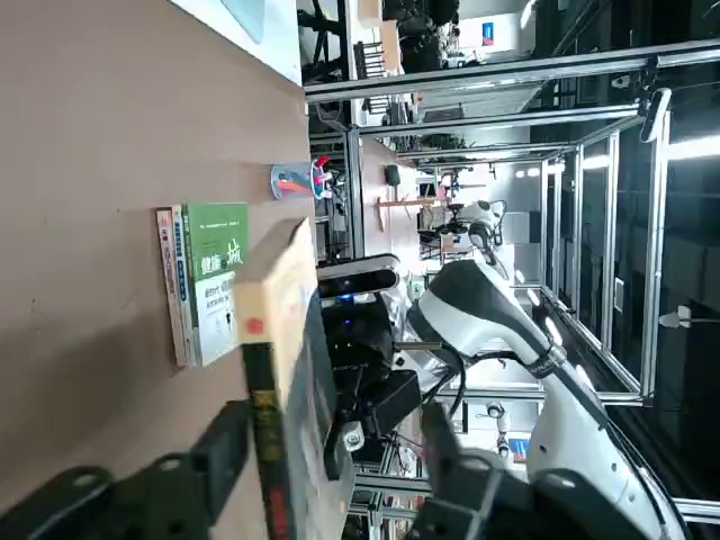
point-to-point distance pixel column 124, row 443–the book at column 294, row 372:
51.2 cm
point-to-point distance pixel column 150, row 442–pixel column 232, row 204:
37.4 cm
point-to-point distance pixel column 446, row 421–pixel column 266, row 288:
6.5 cm
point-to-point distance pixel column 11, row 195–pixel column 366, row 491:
125.7 cm
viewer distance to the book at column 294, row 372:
14.3 cm
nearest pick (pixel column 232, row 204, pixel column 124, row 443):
pixel column 124, row 443
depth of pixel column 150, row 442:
58.4 cm
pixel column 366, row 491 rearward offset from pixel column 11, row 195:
95.0 cm
